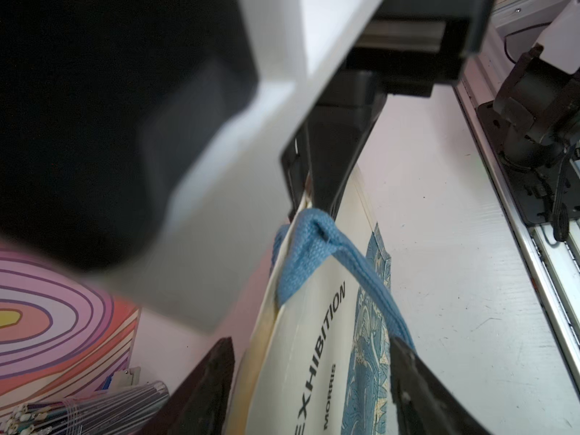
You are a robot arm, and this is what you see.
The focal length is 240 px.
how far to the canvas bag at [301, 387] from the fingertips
2.7 cm.
